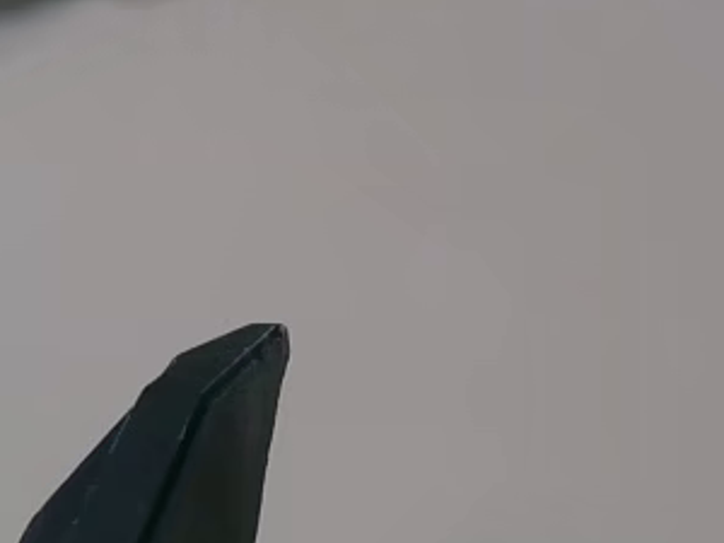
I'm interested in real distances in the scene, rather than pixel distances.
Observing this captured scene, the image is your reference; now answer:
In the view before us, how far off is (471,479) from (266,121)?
0.152 m

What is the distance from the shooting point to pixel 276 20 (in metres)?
0.353

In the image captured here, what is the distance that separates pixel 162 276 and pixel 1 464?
6.0 centimetres

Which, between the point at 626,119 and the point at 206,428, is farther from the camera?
the point at 626,119

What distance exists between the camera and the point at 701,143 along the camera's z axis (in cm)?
25.0

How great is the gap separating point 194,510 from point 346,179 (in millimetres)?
171

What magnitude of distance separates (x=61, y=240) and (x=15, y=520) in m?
0.092

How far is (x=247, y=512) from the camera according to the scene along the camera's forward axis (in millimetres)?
108

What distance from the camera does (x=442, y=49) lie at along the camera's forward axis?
0.316 meters

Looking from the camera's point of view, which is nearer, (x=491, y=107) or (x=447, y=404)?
(x=447, y=404)

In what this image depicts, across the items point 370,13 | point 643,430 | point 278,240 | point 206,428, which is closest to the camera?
point 206,428

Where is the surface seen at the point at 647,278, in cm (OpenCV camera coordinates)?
(6.4, 0.2, 21.0)

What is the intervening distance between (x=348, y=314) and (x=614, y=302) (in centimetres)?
5.8

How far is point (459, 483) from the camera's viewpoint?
17.1 centimetres

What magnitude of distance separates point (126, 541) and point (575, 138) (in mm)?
204

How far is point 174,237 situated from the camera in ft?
0.807

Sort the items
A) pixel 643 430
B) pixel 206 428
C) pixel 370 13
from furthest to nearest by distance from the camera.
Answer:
pixel 370 13 > pixel 643 430 > pixel 206 428

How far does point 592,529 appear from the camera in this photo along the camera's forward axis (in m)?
0.159

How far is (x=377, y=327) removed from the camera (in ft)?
0.687

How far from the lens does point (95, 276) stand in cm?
23.9

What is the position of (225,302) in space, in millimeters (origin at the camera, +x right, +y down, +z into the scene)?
(-31, 8, 222)

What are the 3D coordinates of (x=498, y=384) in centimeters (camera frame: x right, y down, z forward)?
(2.7, 2.3, 19.0)

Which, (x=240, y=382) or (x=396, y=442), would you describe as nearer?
(x=240, y=382)
